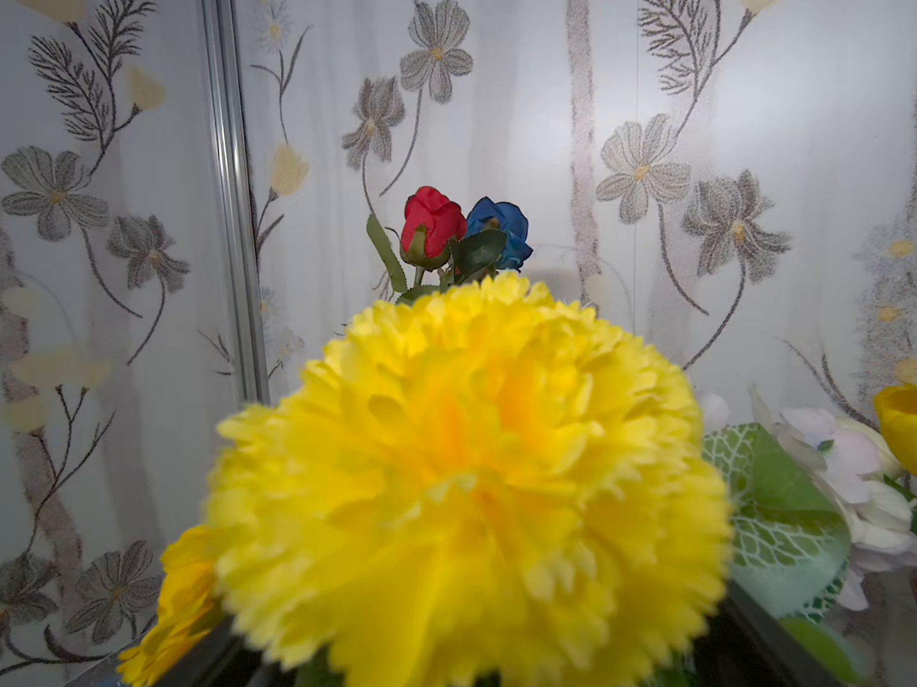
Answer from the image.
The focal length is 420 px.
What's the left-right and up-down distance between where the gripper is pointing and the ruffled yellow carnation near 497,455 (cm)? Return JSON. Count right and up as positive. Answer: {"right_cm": 0.1, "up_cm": 4.8}
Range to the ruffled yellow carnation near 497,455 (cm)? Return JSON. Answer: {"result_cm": 6.0}
